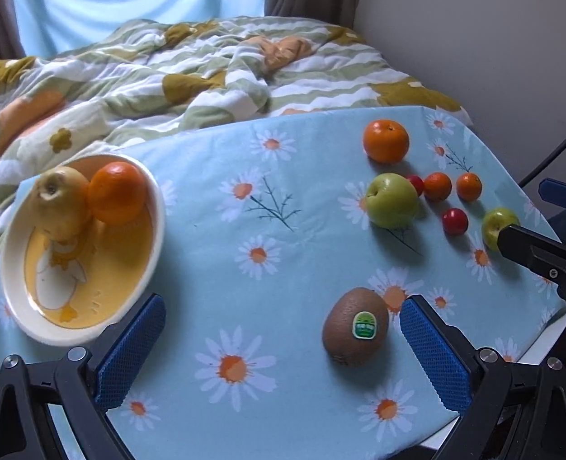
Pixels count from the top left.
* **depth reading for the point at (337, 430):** 17.4 cm
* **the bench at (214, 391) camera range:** 18.4 cm
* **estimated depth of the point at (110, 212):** 20.6 cm
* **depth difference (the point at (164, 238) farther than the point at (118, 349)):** 17.3 cm
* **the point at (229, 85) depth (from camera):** 56.1 cm
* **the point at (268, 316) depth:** 22.0 cm
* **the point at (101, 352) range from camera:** 6.7 cm
